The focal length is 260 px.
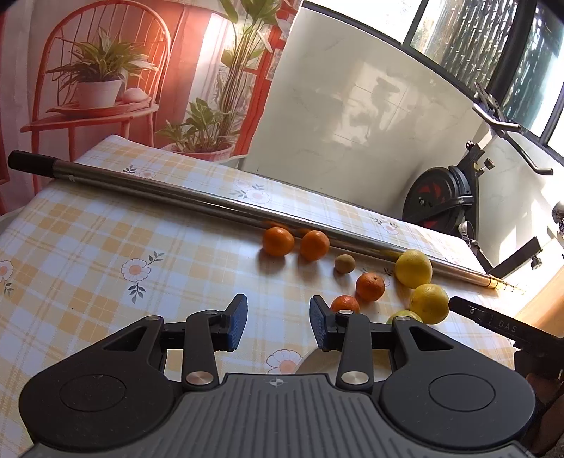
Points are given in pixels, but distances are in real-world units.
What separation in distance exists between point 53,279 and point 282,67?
1.290 metres

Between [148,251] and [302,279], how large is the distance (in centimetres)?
18.2

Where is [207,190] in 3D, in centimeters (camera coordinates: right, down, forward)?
(-10.6, -7.4, 38.7)

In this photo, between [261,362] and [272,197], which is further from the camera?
[272,197]

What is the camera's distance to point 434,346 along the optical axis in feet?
0.240

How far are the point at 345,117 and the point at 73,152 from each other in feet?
4.152

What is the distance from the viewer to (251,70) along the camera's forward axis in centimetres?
88.2

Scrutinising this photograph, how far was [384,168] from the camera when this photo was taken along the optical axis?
1477 millimetres

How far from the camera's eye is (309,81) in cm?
115.3

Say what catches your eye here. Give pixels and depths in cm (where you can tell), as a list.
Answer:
- long steel pole (197,206): 32.9 cm
- small brown fruit (344,263): 33.6 cm
- green apple (405,313)
- cream bowl (313,360): 21.1 cm
- table (88,253): 23.2 cm

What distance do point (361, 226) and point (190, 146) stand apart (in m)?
0.764

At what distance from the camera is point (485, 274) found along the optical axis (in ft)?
1.459

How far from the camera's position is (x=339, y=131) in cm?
133.6

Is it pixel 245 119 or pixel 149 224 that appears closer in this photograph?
pixel 149 224

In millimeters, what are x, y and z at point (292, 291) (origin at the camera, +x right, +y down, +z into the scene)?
(17, 60, 295)

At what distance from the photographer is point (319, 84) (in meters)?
1.166

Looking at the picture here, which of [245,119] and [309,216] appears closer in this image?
[309,216]

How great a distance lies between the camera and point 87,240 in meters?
0.242
